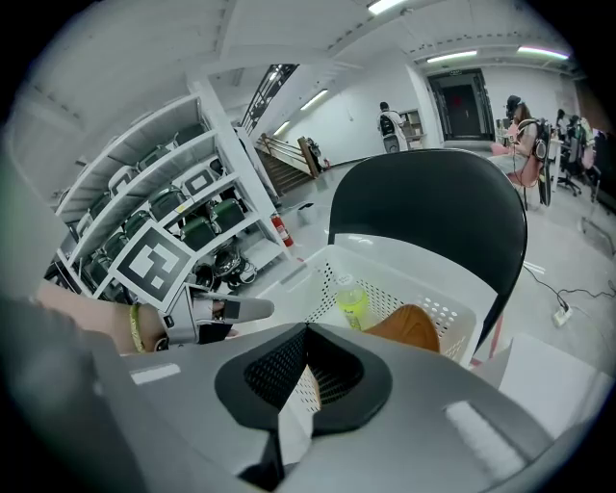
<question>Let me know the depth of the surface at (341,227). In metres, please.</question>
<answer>approximately 0.4 meters</answer>
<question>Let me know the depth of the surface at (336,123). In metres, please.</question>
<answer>approximately 3.5 meters</answer>
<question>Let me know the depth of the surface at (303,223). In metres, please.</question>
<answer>approximately 2.2 meters</answer>
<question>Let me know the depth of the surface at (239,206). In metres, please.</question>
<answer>approximately 1.3 meters</answer>
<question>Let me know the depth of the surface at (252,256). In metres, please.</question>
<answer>approximately 1.7 meters</answer>
